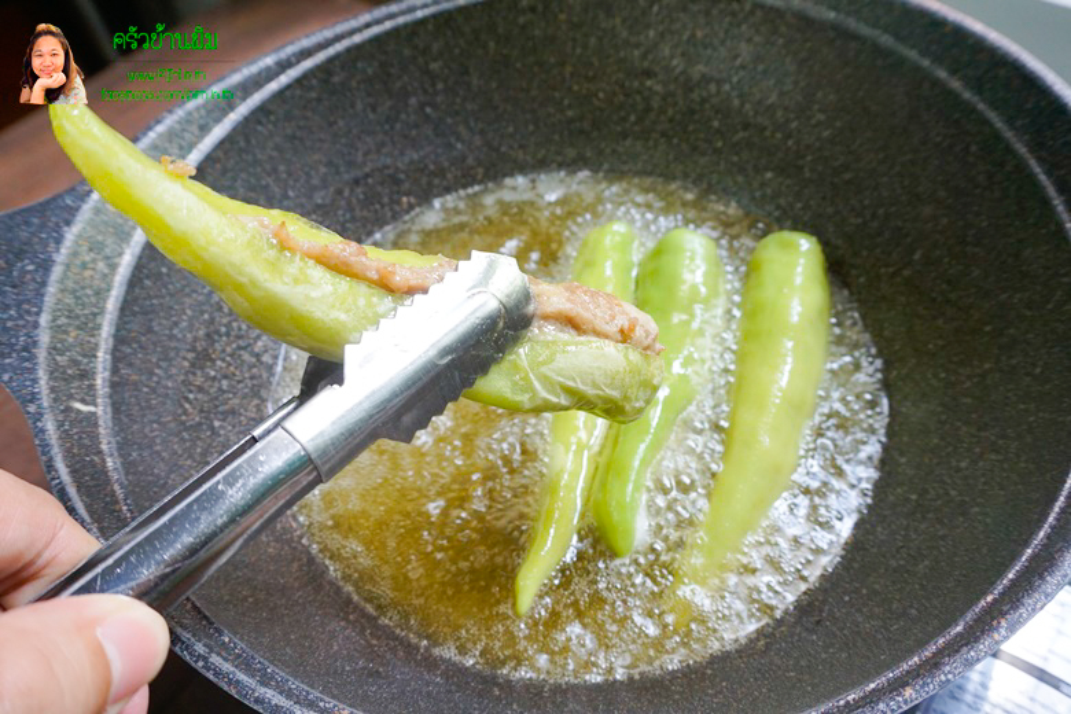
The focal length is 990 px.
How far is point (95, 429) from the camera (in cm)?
24.1
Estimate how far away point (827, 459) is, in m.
0.282
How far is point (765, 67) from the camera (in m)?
0.323
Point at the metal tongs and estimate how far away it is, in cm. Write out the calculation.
Location: (316, 433)
Endpoints: (40, 597), (526, 280)
Size in the image = √((526 - 40)² + (597 - 280)²) = 580 px
Physical size ≈ 10.9 cm
Depth = focal length · physical size / size in the image = 990 · 10.9 / 580 = 18.6 cm
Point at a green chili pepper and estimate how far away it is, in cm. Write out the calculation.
Location: (320, 290)
Endpoints: (52, 129), (637, 413)
Size in the image = √((637 - 52)² + (413 - 129)²) = 650 px
Physical size ≈ 14.3 cm
Depth = focal length · physical size / size in the image = 990 · 14.3 / 650 = 21.8 cm
